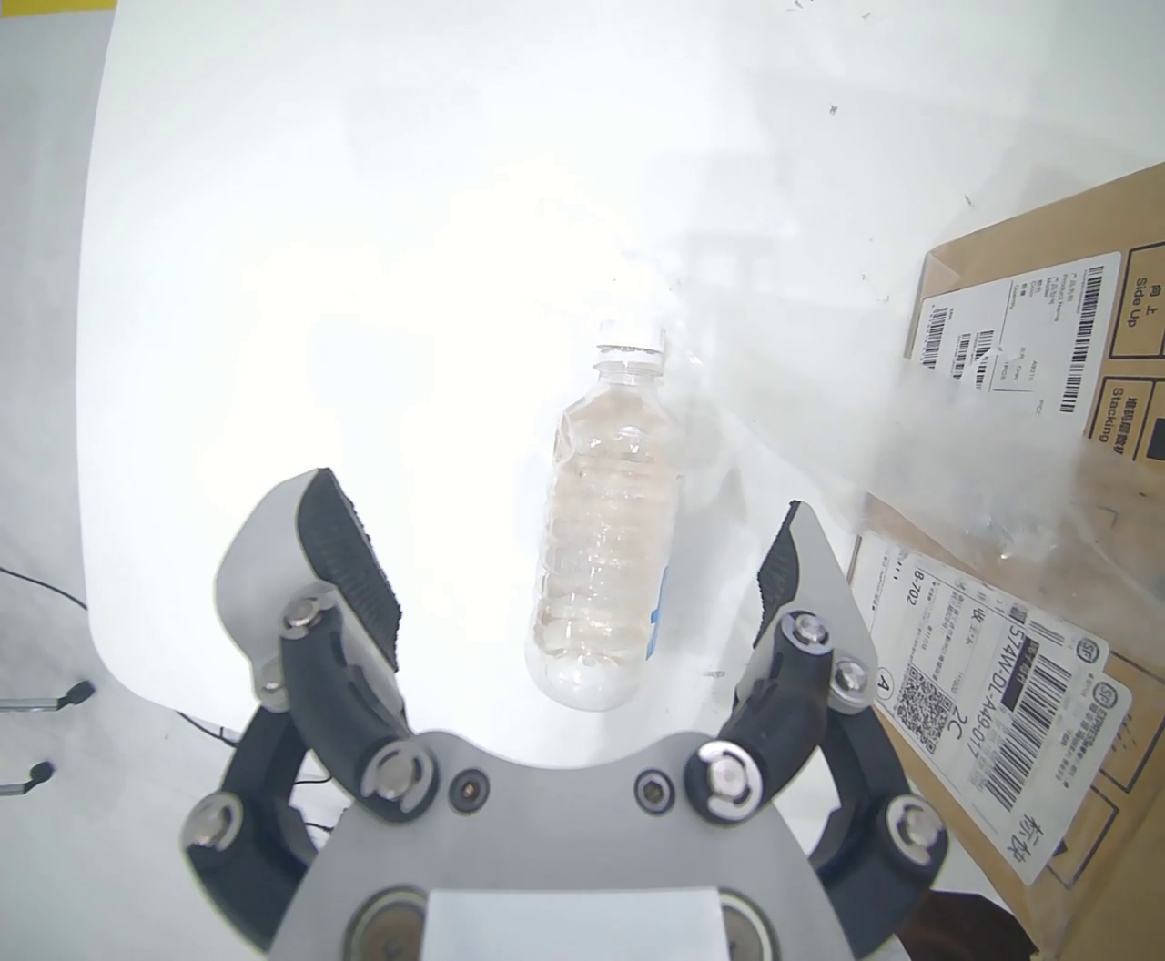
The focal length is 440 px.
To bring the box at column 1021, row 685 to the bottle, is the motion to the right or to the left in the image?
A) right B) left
B
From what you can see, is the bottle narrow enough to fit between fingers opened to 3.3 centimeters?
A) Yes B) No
B
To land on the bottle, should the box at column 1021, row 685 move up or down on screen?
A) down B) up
B
